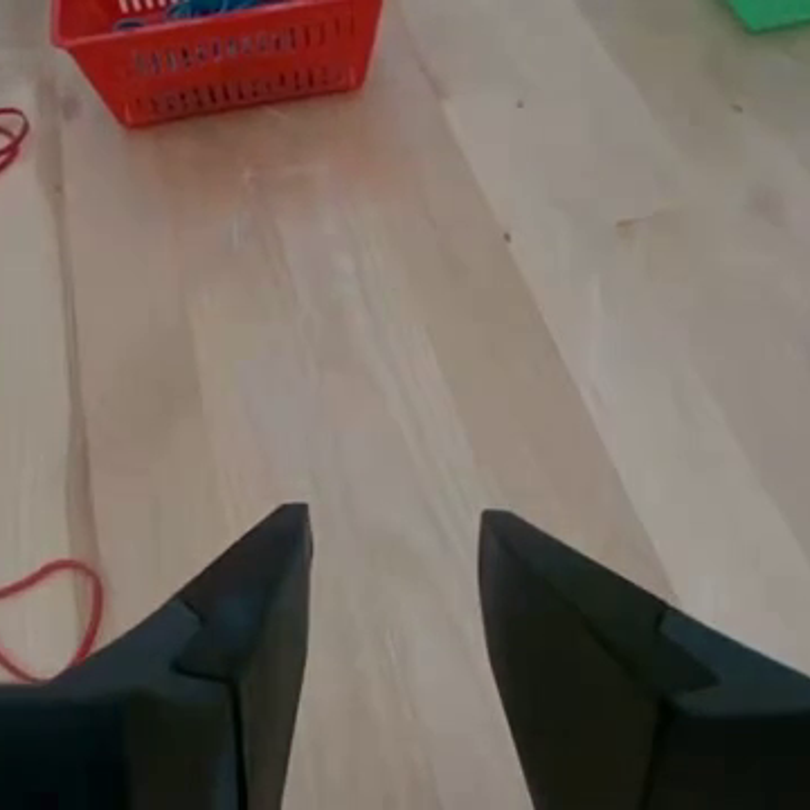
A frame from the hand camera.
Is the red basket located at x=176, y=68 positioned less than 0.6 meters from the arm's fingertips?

Yes

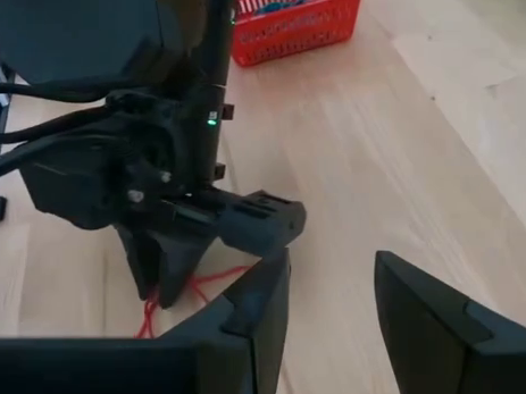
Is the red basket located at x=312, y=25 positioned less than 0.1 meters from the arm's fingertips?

No

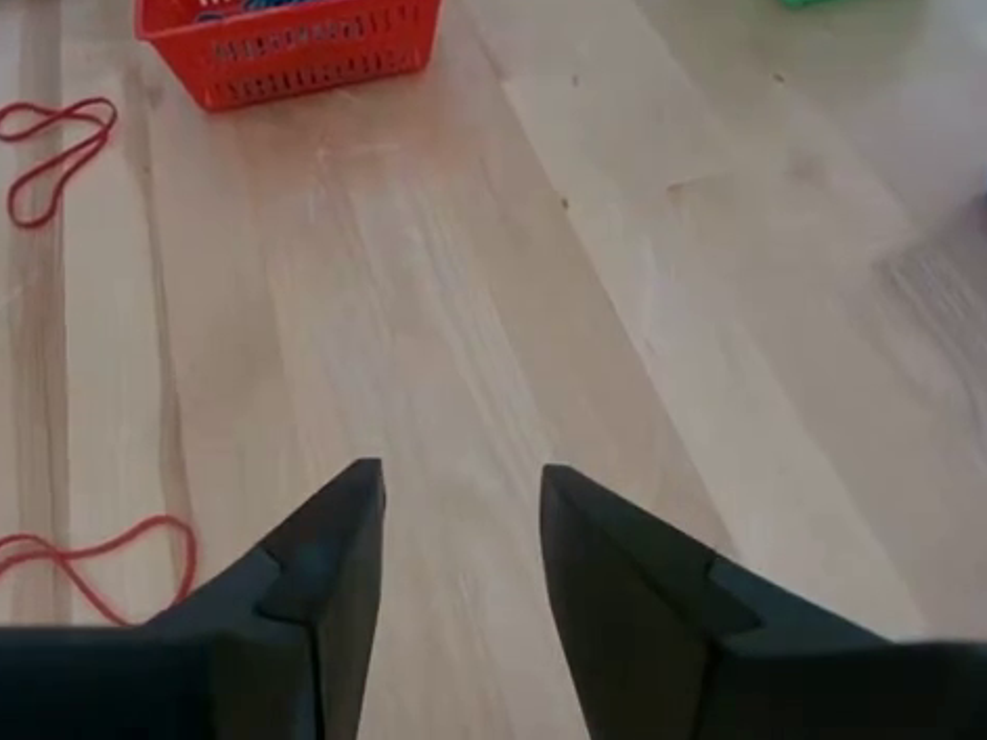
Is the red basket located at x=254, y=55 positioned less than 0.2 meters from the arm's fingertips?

No

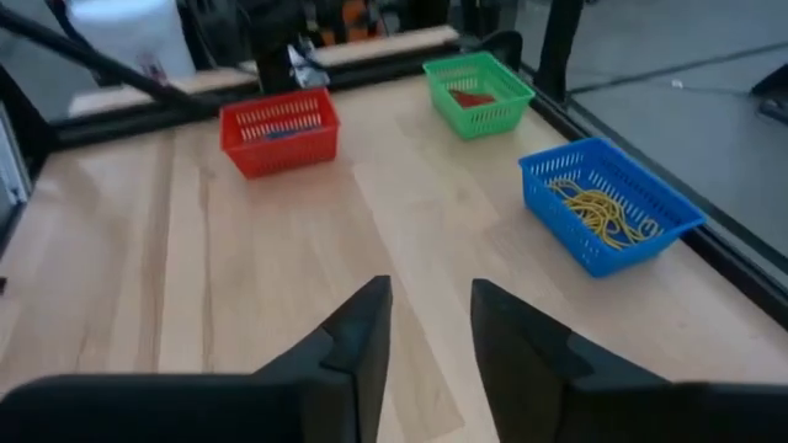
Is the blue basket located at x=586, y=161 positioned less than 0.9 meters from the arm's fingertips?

Yes

